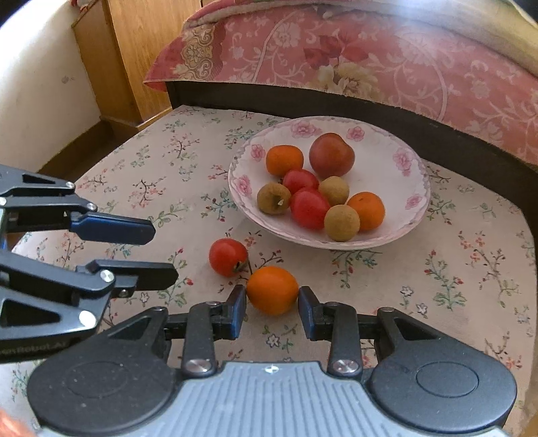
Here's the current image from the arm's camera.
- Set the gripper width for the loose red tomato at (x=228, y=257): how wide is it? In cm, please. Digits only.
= 2.7
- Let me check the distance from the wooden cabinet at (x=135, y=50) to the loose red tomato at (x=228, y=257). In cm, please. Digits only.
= 79.3
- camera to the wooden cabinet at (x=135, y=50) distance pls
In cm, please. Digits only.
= 53.9
